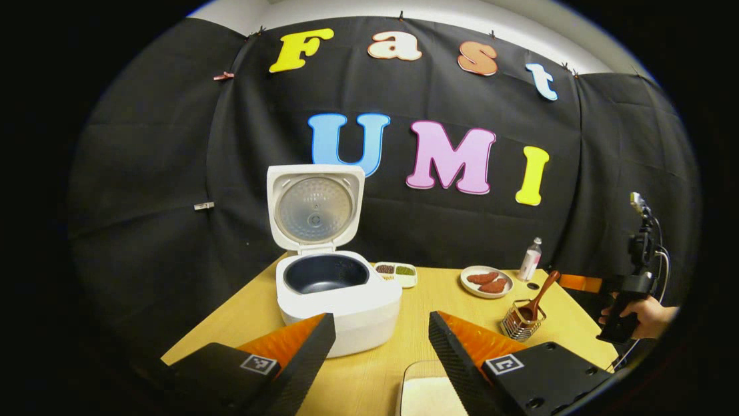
What depth would a depth sensor at the camera report for the holder at [517, 320]? Reply in plain English. From the lens, the holder at [517, 320] is about 350 mm away.
What depth would a depth sensor at the camera report for the white rice cooker at [337, 294]? Reply in plain English. From the lens, the white rice cooker at [337, 294] is about 342 mm away.
What depth would a depth sensor at the camera report for the spot at [320, 192]? Reply in plain English. From the lens, the spot at [320, 192] is about 516 mm away.
What depth would a depth sensor at the camera report for the spot at [208, 216]? Reply in plain English. From the lens, the spot at [208, 216] is about 791 mm away.
What depth would a depth sensor at the camera report for the spot at [359, 304]? Reply in plain English. From the lens, the spot at [359, 304] is about 323 mm away.
What depth would a depth sensor at the camera report for the spot at [337, 117]? Reply in plain English. From the lens, the spot at [337, 117] is about 752 mm away.
how far is it the spot at [320, 192] to the holder at [517, 320]
Reply in plain English. The distance from the spot at [320, 192] to the holder at [517, 320] is 612 mm.
Please tell me the depth of the spot at [534, 135] as seen from the camera. Reply in plain English. The spot at [534, 135] appears at a camera distance of 710 mm.
